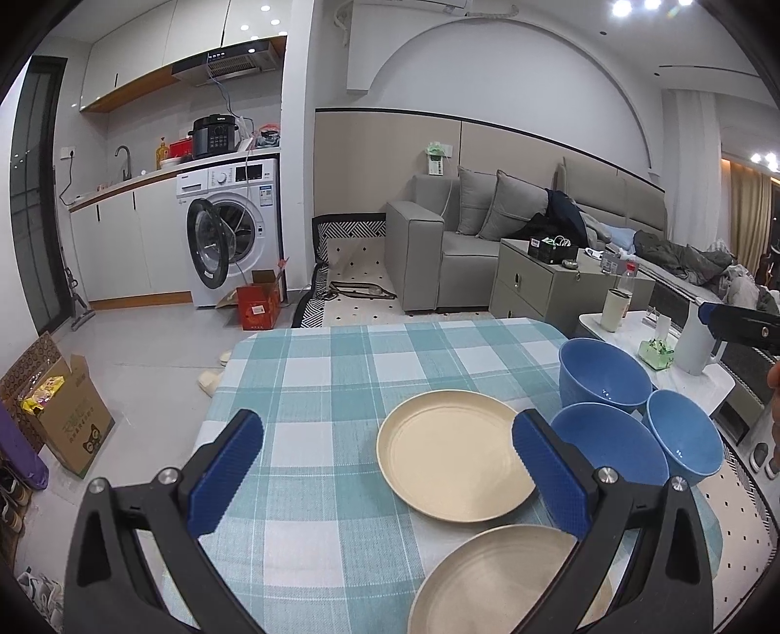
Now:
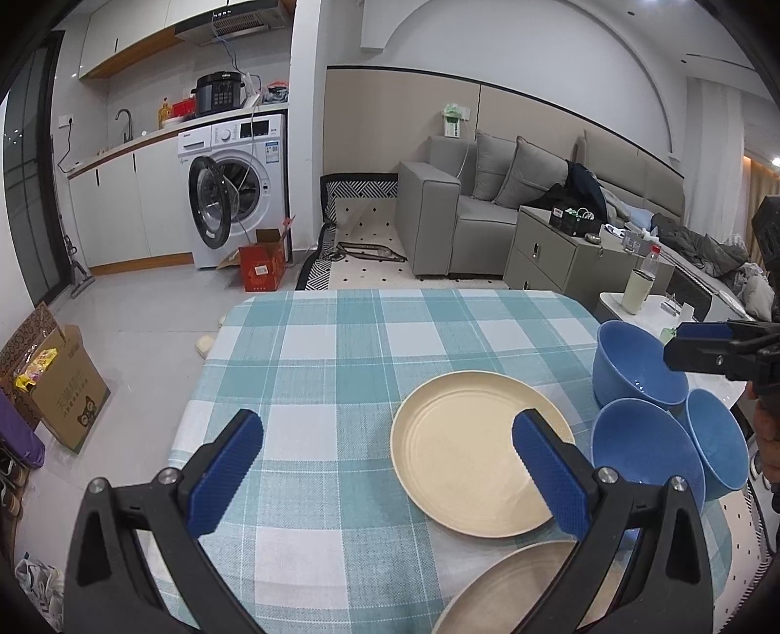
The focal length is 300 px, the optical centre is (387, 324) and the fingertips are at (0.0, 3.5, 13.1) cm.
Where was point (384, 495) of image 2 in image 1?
[374, 492]
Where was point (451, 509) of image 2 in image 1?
[431, 501]
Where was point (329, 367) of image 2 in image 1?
[325, 392]
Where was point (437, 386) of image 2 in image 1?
[417, 403]
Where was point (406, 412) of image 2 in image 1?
[390, 425]
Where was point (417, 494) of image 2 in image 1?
[401, 490]
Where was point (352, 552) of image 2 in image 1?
[347, 539]
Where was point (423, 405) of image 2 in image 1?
[405, 419]
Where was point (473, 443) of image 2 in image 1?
[450, 448]
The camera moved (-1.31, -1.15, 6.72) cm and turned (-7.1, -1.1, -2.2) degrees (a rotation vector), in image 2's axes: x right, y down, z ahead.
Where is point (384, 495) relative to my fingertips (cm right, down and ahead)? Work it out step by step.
Match in image 1: (374, 492)
Lens distortion: significant, but it mostly cancels in the depth
Without the rotation = (374, 492) rotated by (7.1, 1.1, 2.2) degrees = (375, 446)
Shift in y = 446 - 495 = -49 px
Pixels from centre = 446 - 324 = 122 px
Depth = (focal length · move down - pixels from centre · move ahead) / shift = (300 · (-1.15) - 122 · 6.72) / (-49) = (-345 - 819.84) / (-49) = -1164.84 / (-49) = 23.8 cm
Right of the camera ≈ -0.2 cm
Down from the camera ≈ 15.5 cm
Offset = (right, down, depth) - fingertips = (-0.2, 15.5, 23.8) - (0.0, 3.5, 13.1) = (-0.2, 12.0, 10.7) cm
Would closing now pinch that exact spot? no
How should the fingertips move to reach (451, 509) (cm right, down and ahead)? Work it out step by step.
Match in image 1: (431, 501)
Lens distortion: significant, but it mostly cancels in the depth
Without the rotation = (431, 501) rotated by (7.1, 1.1, 2.2) degrees = (428, 456)
Shift in y = 456 - 509 = -53 px
Pixels from centre = 456 - 324 = 132 px
Depth = (focal length · move down - pixels from centre · move ahead) / shift = (300 · (-1.15) - 132 · 6.72) / (-53) = (-345 - 887.04) / (-53) = -1232.04 / (-53) = 23.2 cm
Right of the camera ≈ 5.8 cm
Down from the camera ≈ 17.0 cm
Offset = (right, down, depth) - fingertips = (5.8, 17.0, 23.2) - (0.0, 3.5, 13.1) = (5.8, 13.5, 10.1) cm
Would closing now pinch that exact spot? no
